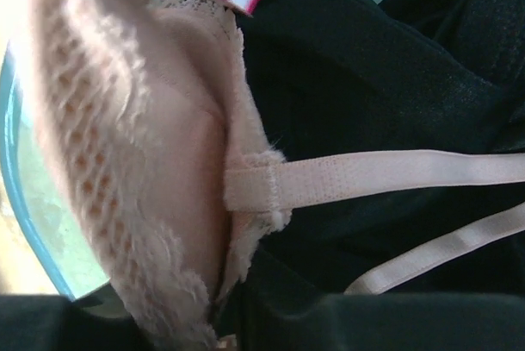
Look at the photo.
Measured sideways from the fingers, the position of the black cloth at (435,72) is 76 mm right.
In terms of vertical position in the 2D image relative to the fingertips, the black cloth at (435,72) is further up.
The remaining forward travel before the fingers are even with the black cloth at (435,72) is 25 mm.
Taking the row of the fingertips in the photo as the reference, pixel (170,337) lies below it.
